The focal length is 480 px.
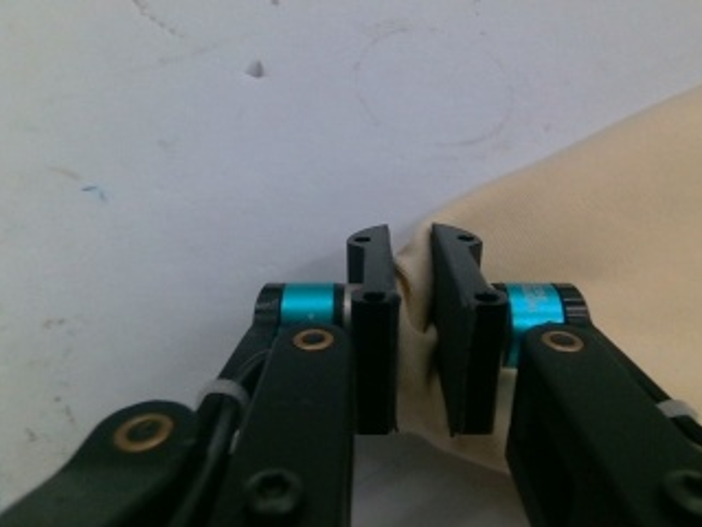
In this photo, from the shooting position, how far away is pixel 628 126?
5.36 inches

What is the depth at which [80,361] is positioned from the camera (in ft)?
0.342

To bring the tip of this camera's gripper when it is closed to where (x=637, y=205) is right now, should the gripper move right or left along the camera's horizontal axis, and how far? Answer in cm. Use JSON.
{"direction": "right", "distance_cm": 6.0}

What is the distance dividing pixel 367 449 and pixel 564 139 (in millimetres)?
106

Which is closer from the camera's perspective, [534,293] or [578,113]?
[534,293]

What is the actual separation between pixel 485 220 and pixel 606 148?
4.7 cm

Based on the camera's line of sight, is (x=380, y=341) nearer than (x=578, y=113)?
Yes

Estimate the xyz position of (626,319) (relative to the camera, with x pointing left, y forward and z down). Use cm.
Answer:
(-6.1, 10.3, 1.2)

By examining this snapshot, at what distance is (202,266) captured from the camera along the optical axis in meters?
0.116

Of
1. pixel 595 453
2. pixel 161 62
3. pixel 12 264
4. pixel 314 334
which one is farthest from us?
pixel 161 62

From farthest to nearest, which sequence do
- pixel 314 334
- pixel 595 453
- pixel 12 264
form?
pixel 12 264 > pixel 314 334 > pixel 595 453

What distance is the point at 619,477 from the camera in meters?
0.048

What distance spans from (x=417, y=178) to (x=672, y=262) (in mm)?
67

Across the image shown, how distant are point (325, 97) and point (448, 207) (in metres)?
0.054

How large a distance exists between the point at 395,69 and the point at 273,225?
67 millimetres

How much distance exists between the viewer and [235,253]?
11.8 cm

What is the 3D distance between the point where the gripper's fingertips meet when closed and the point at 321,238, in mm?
25

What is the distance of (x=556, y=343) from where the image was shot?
0.072 metres

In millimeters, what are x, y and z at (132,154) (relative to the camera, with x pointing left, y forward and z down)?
(58, 129, -29)

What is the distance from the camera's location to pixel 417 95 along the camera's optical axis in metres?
0.145

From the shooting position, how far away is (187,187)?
0.412ft

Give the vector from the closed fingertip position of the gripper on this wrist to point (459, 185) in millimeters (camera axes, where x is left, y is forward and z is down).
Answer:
(-15, 17, -23)

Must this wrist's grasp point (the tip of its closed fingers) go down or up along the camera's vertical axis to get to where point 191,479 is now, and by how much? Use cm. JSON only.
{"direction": "down", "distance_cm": 2.3}

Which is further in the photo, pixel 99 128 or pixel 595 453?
pixel 99 128

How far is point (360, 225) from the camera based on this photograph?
0.124m

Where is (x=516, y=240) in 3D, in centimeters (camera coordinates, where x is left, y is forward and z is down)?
(-3.9, 11.2, -0.5)

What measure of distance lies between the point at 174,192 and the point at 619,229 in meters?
0.113
